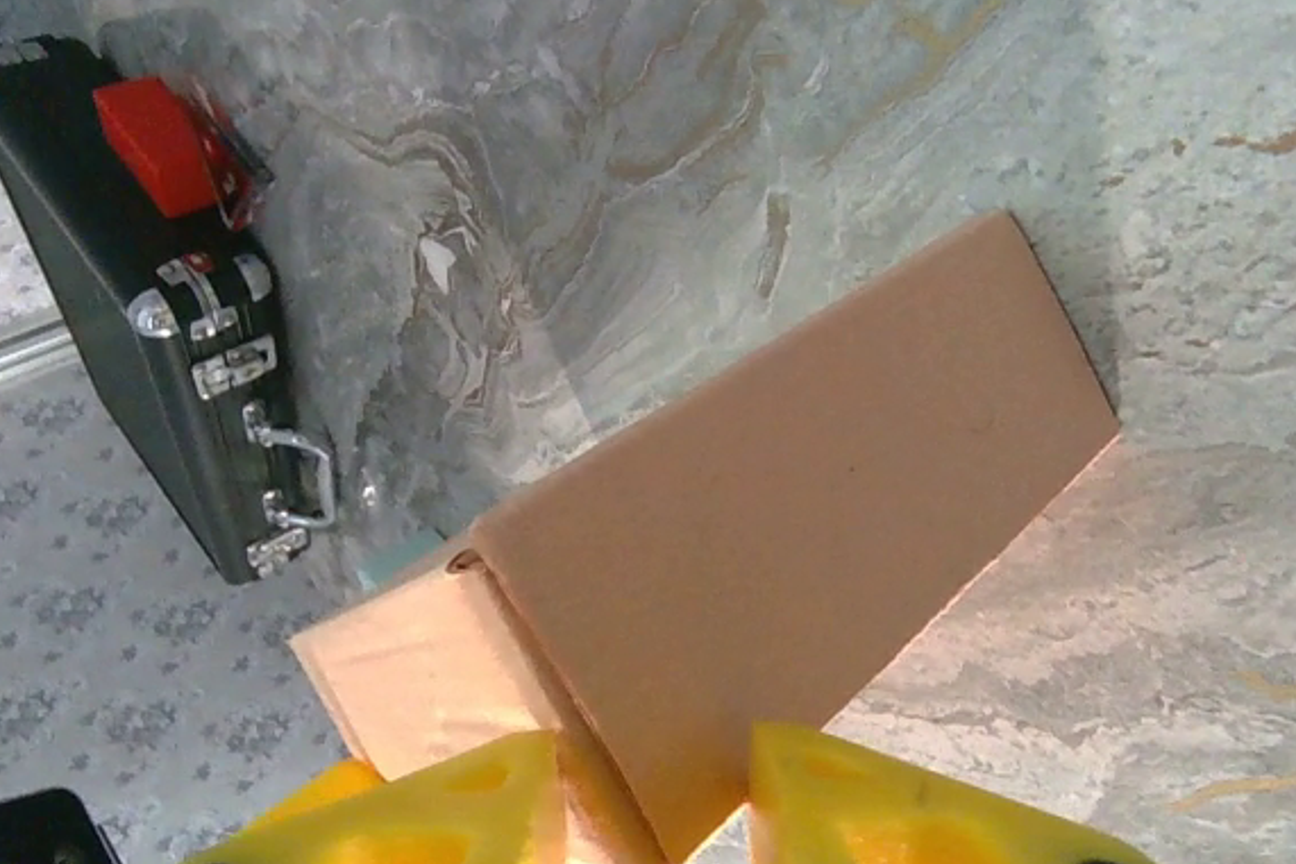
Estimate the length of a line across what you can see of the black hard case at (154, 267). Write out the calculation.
Physical size ~ 31.1 cm
Opposite edges: (51, 37), (278, 541)
Size in the image = sqrt((278 - 51)**2 + (541 - 37)**2) = 553 px
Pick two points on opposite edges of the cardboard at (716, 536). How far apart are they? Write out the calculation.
Physical size ~ 4.0 cm
Opposite edges: (641, 421), (833, 713)
Size in the image = sqrt((833 - 641)**2 + (713 - 421)**2) = 349 px
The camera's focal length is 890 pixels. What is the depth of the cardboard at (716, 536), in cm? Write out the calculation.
Distance from the camera = focal length * physical size / size in the image = 890 * 4.0 / 349 = 10.2 cm
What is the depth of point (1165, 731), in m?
0.163
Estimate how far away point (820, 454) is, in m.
0.108
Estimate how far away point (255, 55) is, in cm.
32.3
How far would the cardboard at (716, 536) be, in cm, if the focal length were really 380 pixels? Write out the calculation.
Distance from the camera = focal length * physical size / size in the image = 380 * 4.0 / 349 = 4.4 cm
